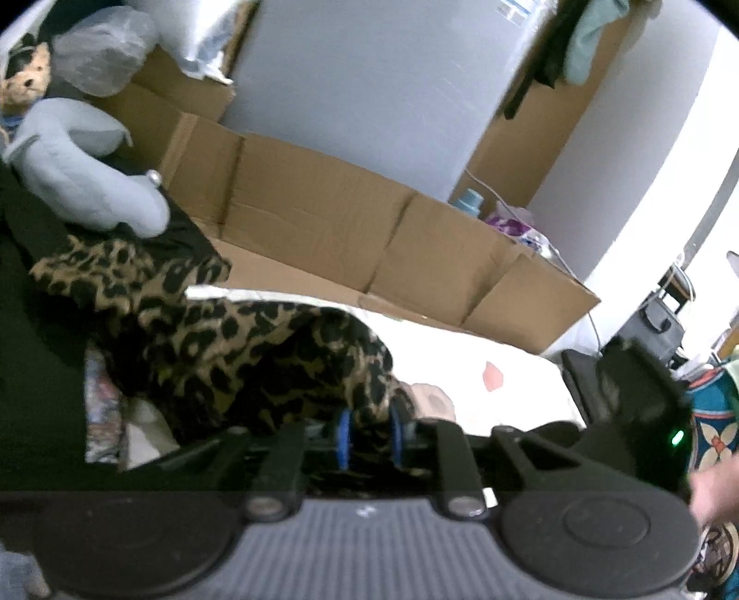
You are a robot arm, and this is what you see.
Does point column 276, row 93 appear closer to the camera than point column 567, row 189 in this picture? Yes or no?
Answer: yes
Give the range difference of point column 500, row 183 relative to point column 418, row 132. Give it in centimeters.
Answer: 23.6
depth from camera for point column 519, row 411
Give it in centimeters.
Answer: 52.7
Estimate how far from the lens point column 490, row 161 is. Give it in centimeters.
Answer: 73.2
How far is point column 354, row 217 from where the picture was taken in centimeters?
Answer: 54.2
